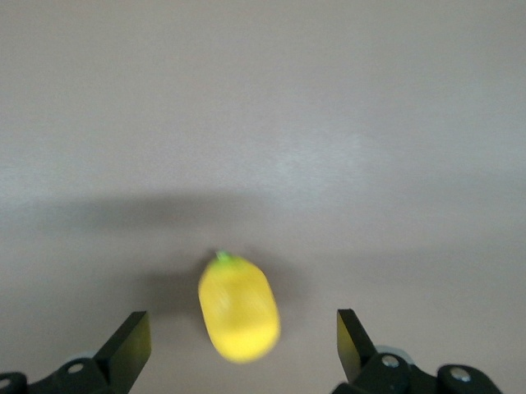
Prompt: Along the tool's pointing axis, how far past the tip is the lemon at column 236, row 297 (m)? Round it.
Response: 0.06

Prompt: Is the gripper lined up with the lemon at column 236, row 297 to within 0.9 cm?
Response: no

